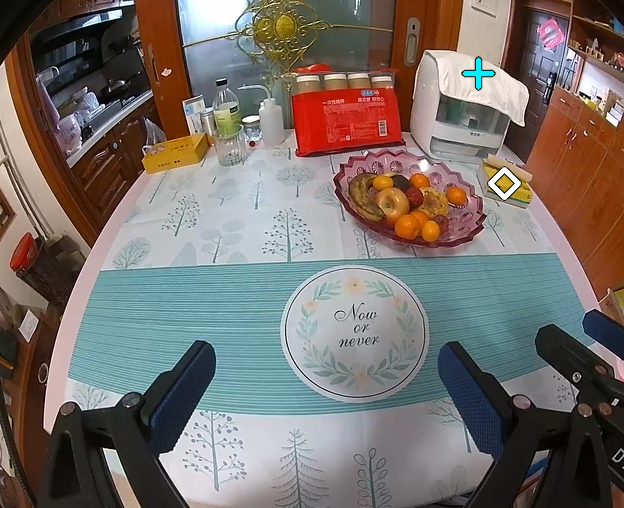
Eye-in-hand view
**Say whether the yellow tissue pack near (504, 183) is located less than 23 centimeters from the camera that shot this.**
No.

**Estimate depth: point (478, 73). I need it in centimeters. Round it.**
Roughly 43 centimeters.

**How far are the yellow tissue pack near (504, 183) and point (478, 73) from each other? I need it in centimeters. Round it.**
Close to 28 centimeters.

